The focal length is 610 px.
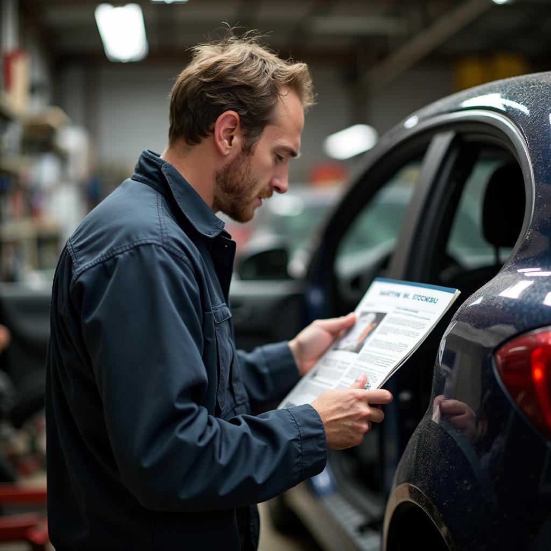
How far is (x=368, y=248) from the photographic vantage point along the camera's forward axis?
3.90 meters

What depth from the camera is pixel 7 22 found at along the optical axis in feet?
22.1

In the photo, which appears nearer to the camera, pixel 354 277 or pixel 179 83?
pixel 179 83

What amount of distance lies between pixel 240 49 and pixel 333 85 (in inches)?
436

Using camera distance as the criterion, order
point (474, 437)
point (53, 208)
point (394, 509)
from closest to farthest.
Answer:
point (474, 437) → point (394, 509) → point (53, 208)

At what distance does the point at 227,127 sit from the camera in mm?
1225

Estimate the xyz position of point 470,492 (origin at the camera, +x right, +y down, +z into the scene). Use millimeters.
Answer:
(306, 341, 951)

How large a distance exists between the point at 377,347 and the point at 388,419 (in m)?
0.37

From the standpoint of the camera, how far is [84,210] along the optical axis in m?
10.5

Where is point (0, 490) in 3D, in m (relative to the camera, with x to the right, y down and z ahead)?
(-1.11, 0.87, 2.44)

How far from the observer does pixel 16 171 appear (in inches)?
214

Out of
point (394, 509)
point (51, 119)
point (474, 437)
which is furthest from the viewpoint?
point (51, 119)

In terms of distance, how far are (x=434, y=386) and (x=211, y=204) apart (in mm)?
593

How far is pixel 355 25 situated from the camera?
9.34 meters

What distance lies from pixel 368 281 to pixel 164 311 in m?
1.76

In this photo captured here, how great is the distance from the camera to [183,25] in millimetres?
9445

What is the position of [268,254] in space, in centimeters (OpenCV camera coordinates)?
(-3, -10, 288)

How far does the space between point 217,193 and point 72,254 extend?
34cm

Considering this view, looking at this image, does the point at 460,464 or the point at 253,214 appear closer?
the point at 460,464

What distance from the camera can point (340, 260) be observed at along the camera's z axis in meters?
3.65

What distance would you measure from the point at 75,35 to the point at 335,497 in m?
9.73

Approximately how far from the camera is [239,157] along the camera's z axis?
126 cm

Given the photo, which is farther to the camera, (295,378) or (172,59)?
(172,59)
